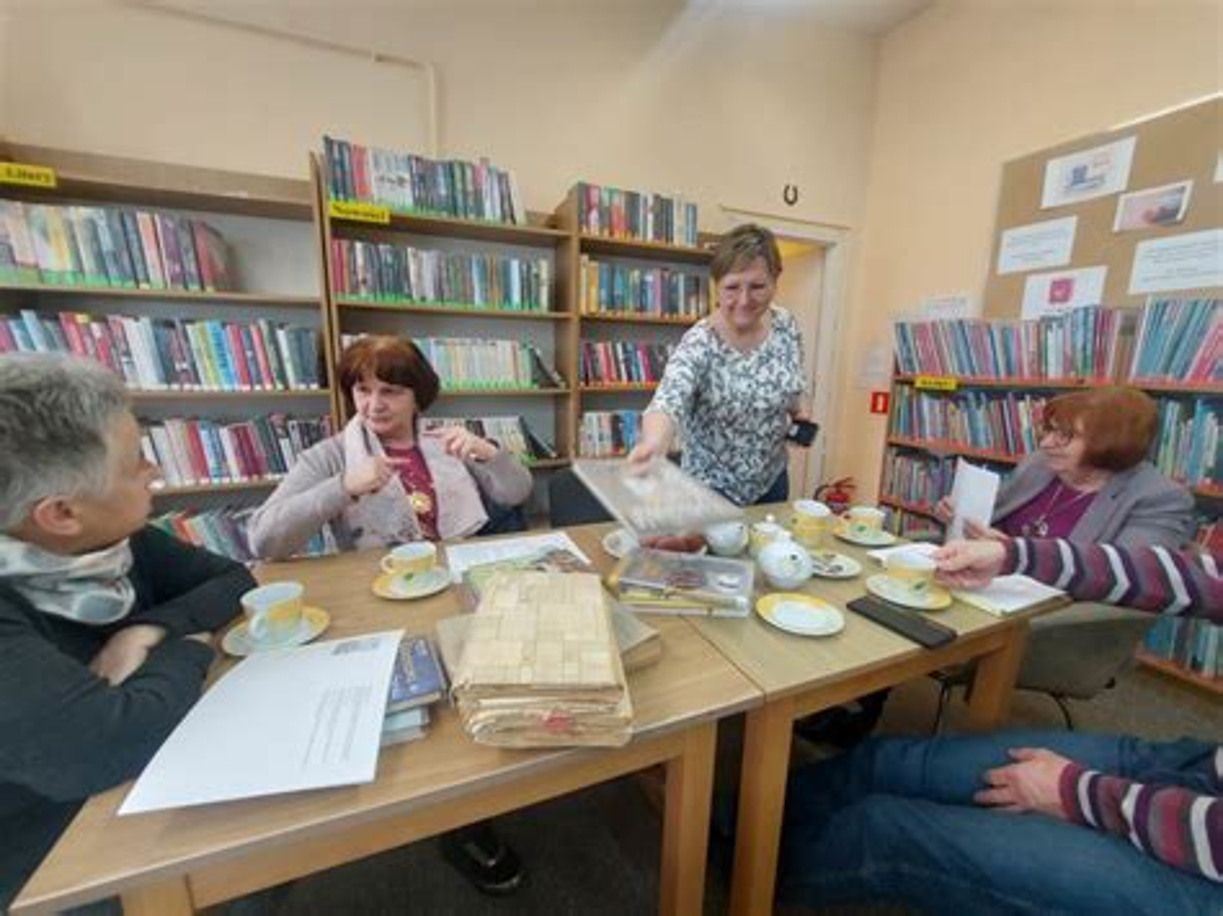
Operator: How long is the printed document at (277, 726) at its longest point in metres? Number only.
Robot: 0.313
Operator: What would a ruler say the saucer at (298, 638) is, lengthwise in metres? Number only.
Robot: 0.146
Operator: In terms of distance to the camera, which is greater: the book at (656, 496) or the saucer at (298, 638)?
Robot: book
